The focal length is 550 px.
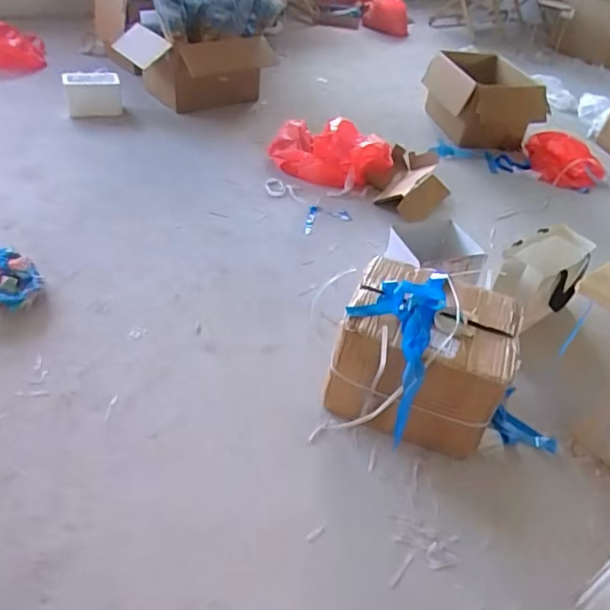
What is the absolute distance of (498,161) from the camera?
271.7 cm

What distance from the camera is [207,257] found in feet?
6.439

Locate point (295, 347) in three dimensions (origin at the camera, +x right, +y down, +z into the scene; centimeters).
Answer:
(-2.8, 12.8, 168.2)

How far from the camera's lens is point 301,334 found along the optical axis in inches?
67.53

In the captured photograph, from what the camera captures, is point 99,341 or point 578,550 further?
point 99,341

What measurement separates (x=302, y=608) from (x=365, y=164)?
1798 mm

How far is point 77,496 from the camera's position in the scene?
126.0 cm

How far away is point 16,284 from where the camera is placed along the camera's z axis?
1.626 meters

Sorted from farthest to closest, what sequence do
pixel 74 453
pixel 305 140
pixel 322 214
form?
pixel 305 140 → pixel 322 214 → pixel 74 453

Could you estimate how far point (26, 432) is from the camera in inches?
54.03

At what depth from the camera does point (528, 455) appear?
1476mm

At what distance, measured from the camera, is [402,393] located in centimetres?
127.9

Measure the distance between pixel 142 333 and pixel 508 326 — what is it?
103.3cm

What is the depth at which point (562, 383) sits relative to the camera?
1623 millimetres

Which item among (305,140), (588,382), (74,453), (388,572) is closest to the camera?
(388,572)

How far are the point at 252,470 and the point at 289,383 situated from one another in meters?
0.288

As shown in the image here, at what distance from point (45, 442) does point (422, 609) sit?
0.939 metres

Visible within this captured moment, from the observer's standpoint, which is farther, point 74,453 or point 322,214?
point 322,214

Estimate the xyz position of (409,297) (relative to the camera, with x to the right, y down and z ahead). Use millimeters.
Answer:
(264, -20, 1383)

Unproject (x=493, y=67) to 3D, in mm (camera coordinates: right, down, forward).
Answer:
(886, -1120, 2536)

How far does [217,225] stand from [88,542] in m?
1.232

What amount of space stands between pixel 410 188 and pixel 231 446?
1.403 meters

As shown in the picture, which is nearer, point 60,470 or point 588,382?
point 60,470
